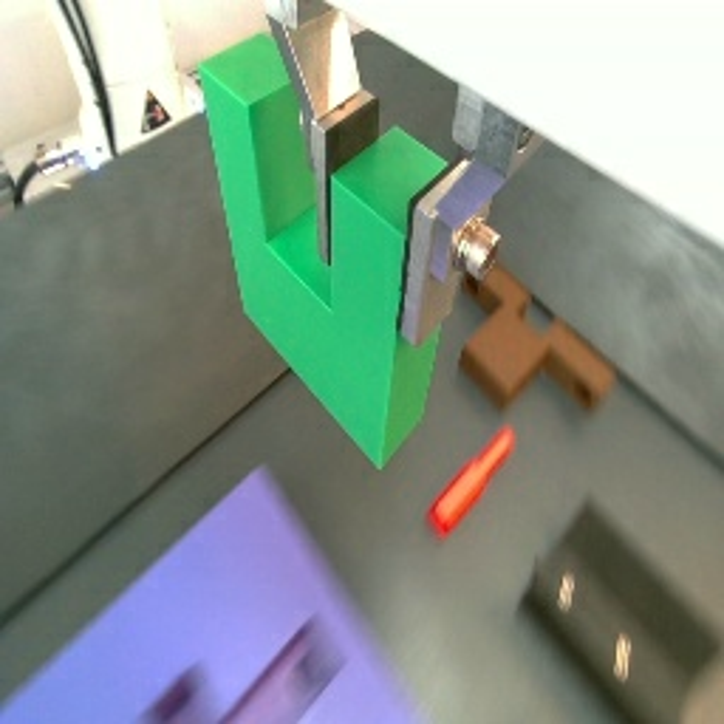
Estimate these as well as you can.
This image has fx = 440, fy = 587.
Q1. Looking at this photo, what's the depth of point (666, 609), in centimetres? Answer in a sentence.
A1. Measured from the camera, point (666, 609) is 34.4 centimetres away.

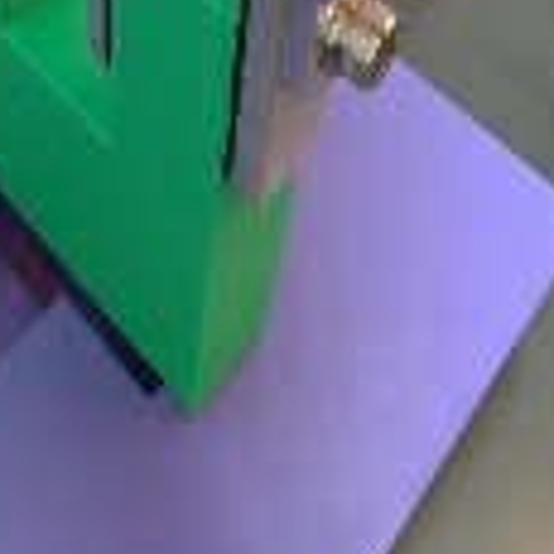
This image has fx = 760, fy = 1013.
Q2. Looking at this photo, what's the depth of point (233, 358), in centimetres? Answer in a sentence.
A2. Measured from the camera, point (233, 358) is 20.0 centimetres away.

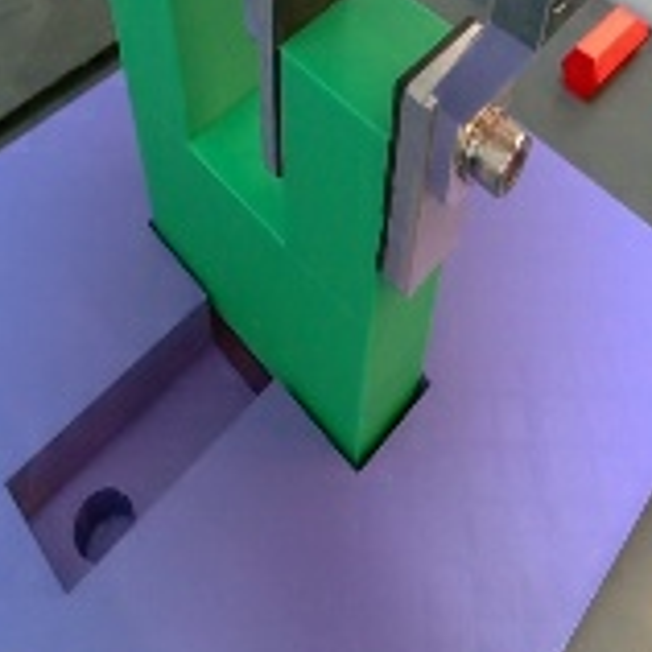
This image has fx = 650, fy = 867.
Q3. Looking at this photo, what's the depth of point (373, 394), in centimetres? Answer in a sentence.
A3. Measured from the camera, point (373, 394) is 17.7 centimetres away.

